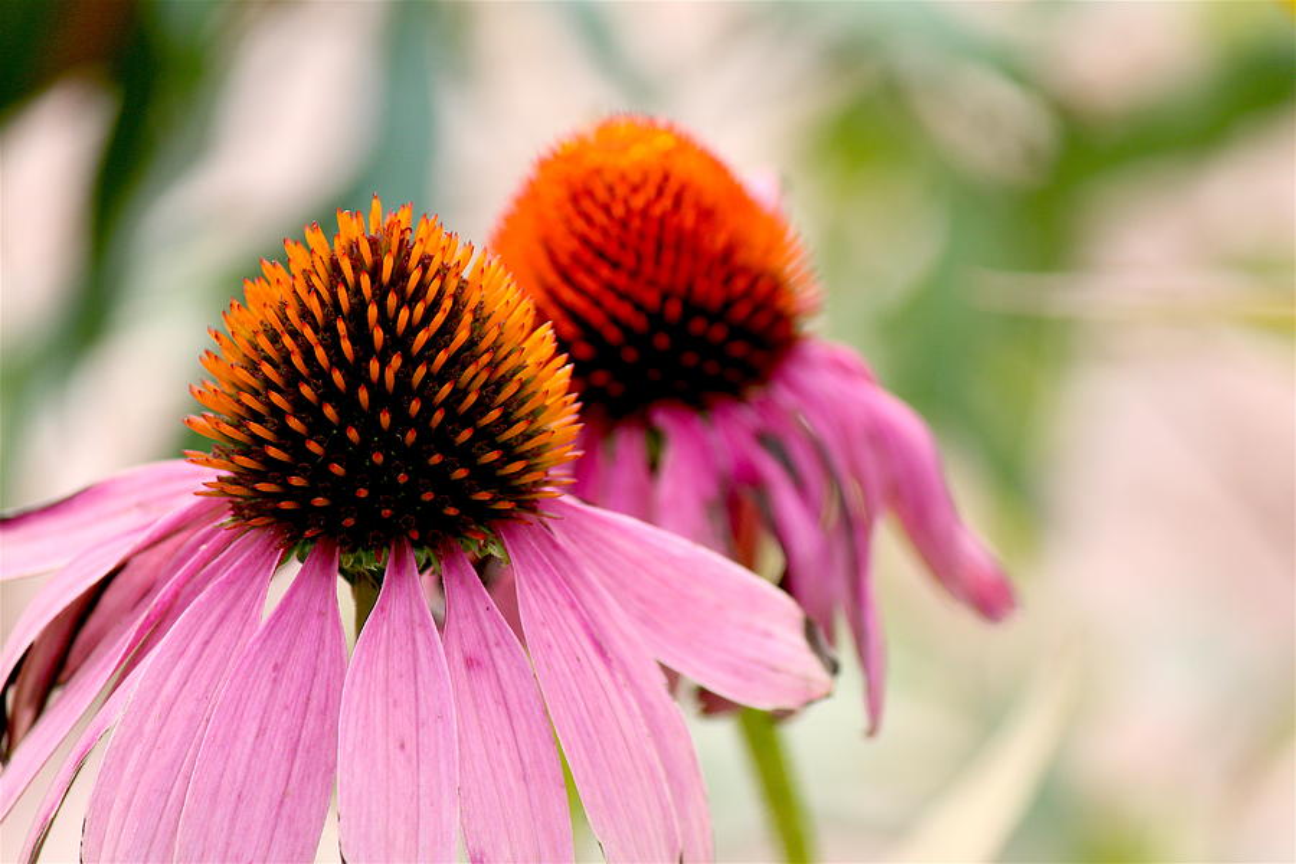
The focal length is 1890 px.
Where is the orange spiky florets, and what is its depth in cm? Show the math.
Location: (385, 390)
Edge pixels: (195, 390), (566, 390)
Span in pixels = 566 - 195 = 371 px
Physical span ~ 3.1 cm
Depth = focal length * physical span / span in pixels = 1890 * 3.1 / 371 = 15.8 cm
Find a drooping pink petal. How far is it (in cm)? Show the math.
Location: (697, 609)
Edge pixels: (550, 506), (821, 696)
Span in pixels = sqrt((821 - 550)**2 + (696 - 506)**2) = 331 px
Physical span ~ 2.7 cm
Depth = focal length * physical span / span in pixels = 1890 * 2.7 / 331 = 15.4 cm
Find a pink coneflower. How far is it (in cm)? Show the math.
Location: (726, 376)
Edge pixels: (549, 156), (990, 618)
Span in pixels = sqrt((990 - 549)**2 + (618 - 156)**2) = 639 px
Physical span ~ 6.5 cm
Depth = focal length * physical span / span in pixels = 1890 * 6.5 / 639 = 19.2 cm
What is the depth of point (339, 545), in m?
0.156
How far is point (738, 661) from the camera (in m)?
0.151
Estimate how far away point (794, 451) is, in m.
0.192
